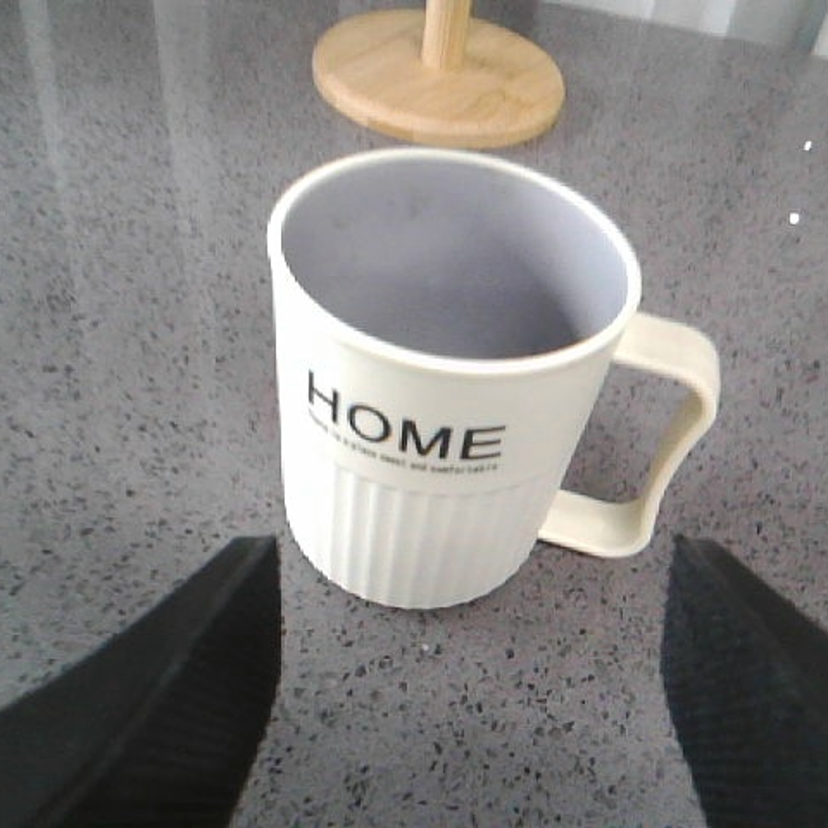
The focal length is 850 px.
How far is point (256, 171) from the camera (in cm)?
37.0
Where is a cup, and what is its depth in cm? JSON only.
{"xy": [445, 397], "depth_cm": 16.7}
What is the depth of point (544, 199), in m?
0.216
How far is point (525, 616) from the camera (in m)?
0.237
